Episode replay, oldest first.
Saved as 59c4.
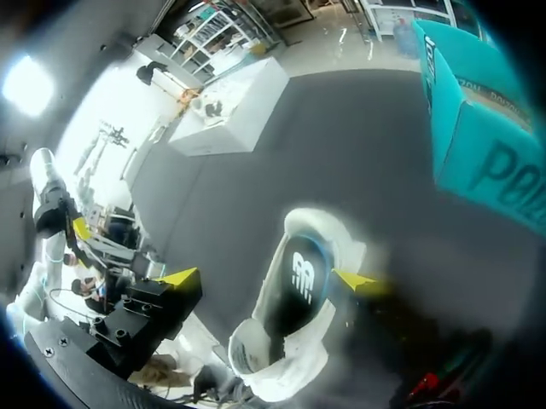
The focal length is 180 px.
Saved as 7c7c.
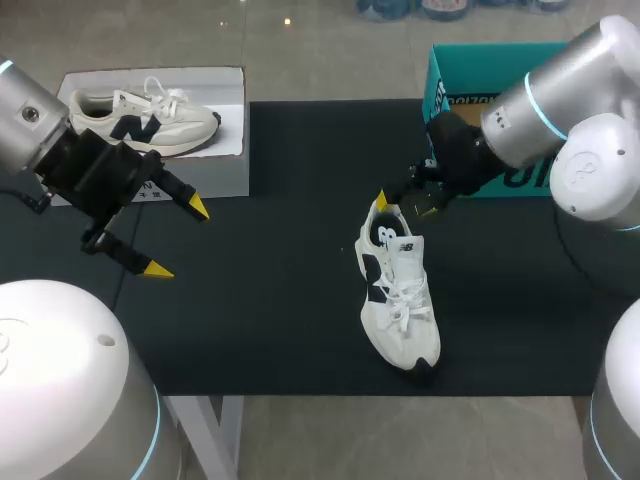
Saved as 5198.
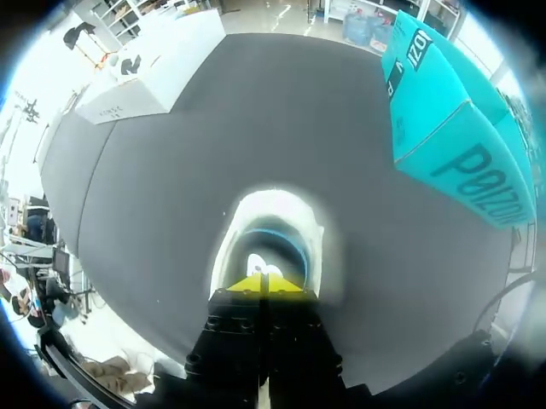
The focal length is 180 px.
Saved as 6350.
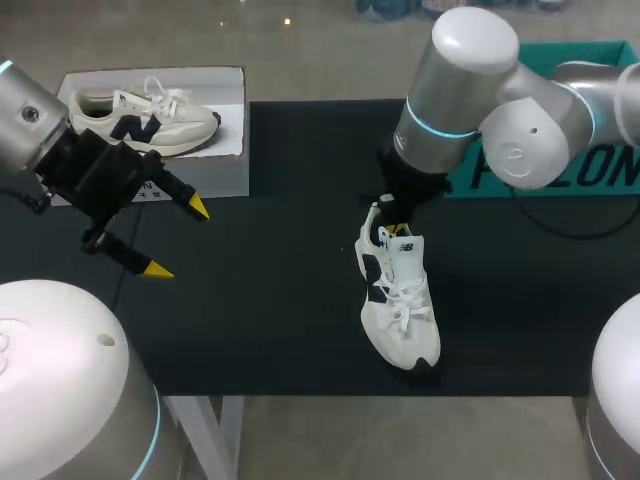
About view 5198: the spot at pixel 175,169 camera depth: 0.235 m
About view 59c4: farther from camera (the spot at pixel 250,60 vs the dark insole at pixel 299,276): The spot at pixel 250,60
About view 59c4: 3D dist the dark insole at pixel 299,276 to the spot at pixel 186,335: 1.857 m
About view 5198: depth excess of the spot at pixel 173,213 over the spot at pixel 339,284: 0.039 m
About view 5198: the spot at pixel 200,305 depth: 0.198 m
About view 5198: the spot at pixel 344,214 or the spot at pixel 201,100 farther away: The spot at pixel 201,100
